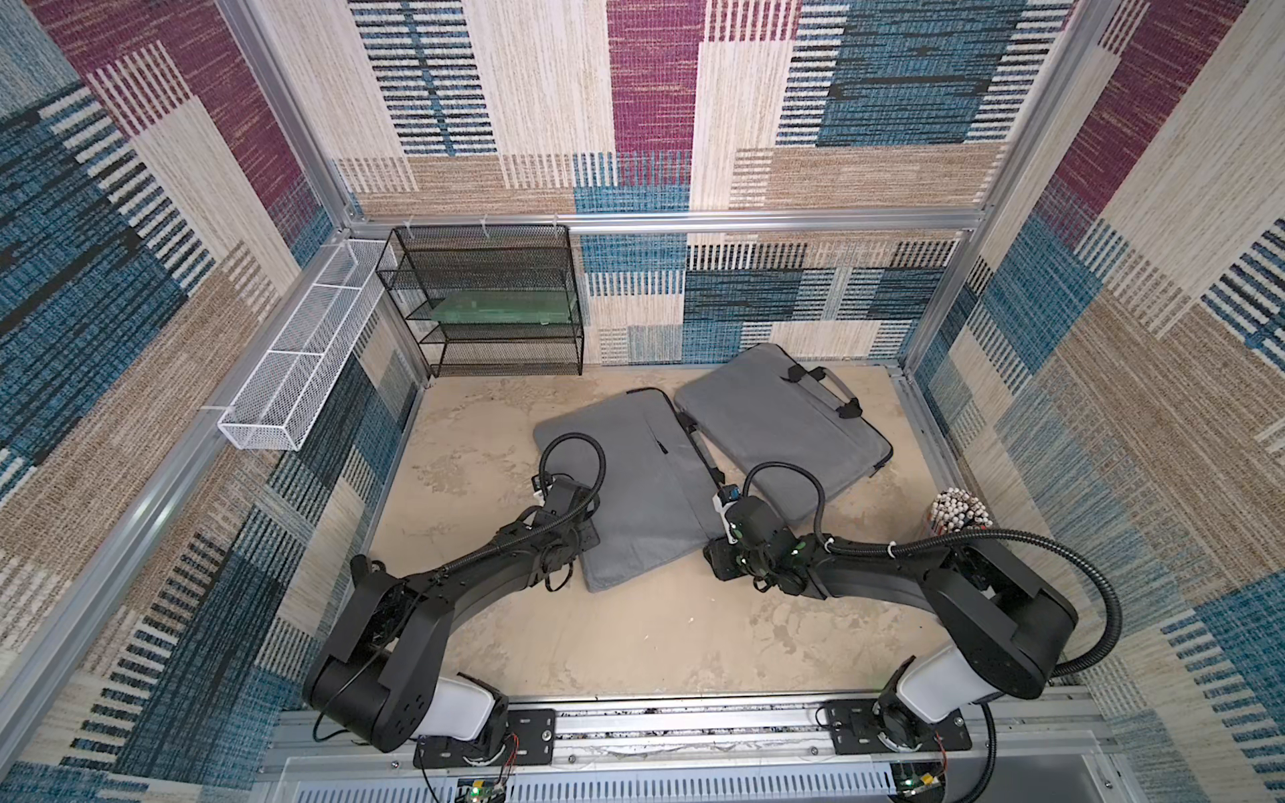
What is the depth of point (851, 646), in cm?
83.3
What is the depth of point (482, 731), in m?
0.635
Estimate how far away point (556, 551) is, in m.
0.667
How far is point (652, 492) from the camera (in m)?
0.981
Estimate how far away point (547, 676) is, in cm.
80.5
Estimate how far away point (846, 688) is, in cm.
80.0
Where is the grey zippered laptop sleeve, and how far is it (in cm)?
(659, 503), 96.2 cm
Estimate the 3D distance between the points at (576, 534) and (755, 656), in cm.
35.2
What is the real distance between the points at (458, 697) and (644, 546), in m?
0.404
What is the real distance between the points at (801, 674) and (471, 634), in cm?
54.3
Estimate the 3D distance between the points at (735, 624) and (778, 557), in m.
0.209
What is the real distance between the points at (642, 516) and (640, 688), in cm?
28.1
